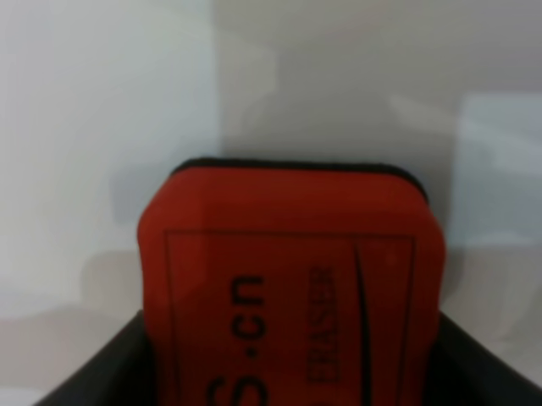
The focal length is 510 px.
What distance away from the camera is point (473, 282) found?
0.389 feet

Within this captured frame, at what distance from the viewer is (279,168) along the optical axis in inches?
4.11

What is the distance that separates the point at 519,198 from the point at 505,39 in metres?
0.034

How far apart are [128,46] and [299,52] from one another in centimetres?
3.2

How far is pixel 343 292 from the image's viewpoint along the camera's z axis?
0.094 meters

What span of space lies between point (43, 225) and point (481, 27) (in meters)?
0.097

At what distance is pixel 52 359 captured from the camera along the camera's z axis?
0.130 m

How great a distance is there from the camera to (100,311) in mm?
124

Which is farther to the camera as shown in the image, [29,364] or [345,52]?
[29,364]

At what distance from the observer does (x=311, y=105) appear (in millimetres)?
101

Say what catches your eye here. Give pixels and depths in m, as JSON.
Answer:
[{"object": "eraser", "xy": [292, 279], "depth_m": 0.094}]

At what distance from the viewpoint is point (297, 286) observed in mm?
94

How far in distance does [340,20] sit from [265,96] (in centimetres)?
1.9

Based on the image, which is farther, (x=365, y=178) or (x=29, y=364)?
(x=29, y=364)

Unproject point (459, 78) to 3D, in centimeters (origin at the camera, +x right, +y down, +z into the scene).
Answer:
(3.5, -2.4, 9.8)

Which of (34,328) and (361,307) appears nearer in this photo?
(361,307)

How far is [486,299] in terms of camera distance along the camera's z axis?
0.395 ft

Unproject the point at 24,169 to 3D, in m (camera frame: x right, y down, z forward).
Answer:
(-0.051, -0.007, 0.108)
